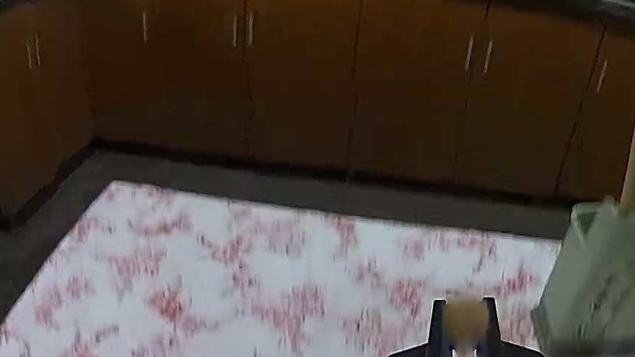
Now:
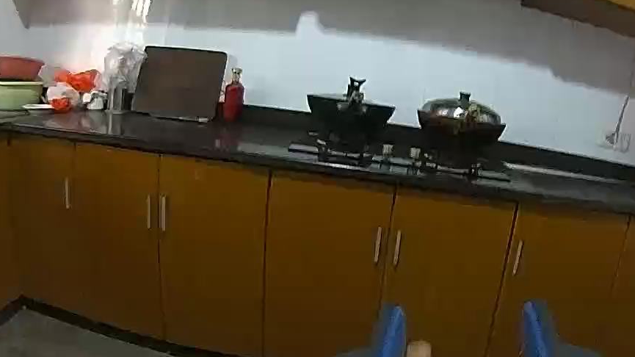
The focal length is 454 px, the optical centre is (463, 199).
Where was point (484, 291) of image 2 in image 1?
[567, 107]
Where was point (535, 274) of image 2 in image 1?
[616, 96]
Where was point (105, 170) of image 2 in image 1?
out of view
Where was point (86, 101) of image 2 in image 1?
out of view
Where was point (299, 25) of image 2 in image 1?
out of view
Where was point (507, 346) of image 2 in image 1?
[583, 164]
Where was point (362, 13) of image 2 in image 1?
out of view
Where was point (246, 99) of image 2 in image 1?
out of view
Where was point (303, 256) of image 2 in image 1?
[394, 65]
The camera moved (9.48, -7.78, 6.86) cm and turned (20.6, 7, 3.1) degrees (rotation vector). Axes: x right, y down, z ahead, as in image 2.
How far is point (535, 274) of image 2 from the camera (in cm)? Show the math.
In image 1: (616, 96)
Lens distortion: too large to triangulate
Depth ≈ 148.7 cm
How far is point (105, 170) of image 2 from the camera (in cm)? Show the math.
In image 1: out of view, so can't triangulate
Depth ≈ 114.3 cm
